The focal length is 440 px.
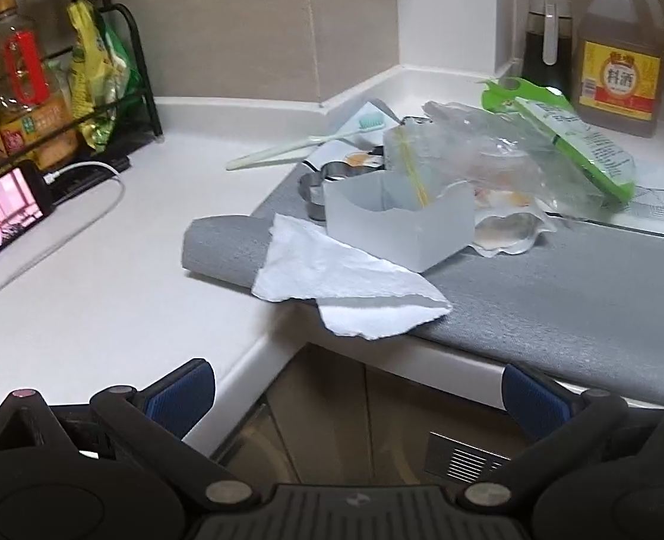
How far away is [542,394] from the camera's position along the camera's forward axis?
0.112 m

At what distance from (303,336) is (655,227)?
0.325m

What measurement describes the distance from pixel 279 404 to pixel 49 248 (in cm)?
30.3

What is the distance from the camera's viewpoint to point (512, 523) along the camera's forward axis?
0.051 metres

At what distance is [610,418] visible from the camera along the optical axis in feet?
0.260

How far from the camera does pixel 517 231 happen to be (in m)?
0.320

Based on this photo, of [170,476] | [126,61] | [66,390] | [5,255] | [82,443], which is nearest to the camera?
[170,476]

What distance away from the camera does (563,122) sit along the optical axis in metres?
0.344

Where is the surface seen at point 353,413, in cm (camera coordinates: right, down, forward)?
(1.9, 14.0, 41.7)

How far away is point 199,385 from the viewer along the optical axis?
134 millimetres

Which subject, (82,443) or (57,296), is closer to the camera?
(82,443)

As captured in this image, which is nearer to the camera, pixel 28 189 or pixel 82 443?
pixel 82 443

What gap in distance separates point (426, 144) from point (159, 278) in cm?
25.8

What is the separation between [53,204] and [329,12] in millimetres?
416

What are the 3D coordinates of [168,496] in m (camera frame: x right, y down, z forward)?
(-0.026, 0.035, 0.058)

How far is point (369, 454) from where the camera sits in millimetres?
455

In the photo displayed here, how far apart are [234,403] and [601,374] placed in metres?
0.226

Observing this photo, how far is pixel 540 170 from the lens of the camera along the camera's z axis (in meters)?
0.334

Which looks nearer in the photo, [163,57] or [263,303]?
[263,303]

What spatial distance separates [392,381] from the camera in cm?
34.7

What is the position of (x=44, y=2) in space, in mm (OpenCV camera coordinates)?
(-500, -444, 525)

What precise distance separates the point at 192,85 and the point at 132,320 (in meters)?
0.396

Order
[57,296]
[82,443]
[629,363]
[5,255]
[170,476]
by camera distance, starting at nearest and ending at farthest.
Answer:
[170,476]
[82,443]
[629,363]
[57,296]
[5,255]
